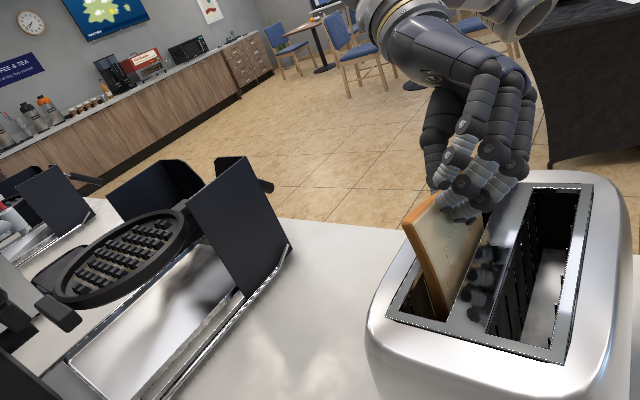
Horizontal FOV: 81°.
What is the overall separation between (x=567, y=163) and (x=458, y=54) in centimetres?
222.9

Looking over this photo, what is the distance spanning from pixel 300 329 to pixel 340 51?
7.46m

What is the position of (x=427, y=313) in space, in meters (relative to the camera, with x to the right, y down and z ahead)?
(0.084, 0.088, 0.294)

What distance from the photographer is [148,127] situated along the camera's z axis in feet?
18.15

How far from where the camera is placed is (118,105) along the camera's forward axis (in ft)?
17.05

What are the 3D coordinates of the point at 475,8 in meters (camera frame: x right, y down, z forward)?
(0.187, -0.231, 0.455)

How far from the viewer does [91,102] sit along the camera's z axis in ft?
16.95

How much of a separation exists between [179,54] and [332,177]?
463.5 centimetres

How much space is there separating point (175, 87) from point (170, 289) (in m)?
5.83

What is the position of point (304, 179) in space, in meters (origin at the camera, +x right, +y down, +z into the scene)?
(-0.127, -0.168, 3.086)

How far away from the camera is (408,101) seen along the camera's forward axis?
3.73m

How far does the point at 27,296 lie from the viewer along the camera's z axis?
78.1 centimetres

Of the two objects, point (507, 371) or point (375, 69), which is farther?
point (375, 69)

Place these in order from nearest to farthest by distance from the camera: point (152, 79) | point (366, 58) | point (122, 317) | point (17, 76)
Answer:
point (122, 317) < point (366, 58) < point (17, 76) < point (152, 79)

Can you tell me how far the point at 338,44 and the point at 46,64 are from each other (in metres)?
3.96

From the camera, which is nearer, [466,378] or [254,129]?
[466,378]

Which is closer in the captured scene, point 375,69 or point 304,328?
point 304,328

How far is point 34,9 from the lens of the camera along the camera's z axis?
193.81 inches

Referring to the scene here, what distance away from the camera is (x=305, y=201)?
108.96 inches

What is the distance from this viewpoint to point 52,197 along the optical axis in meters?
1.12

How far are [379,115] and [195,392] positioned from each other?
346.3cm

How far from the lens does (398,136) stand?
3135mm

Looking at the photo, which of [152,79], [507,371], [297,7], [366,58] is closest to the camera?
[507,371]
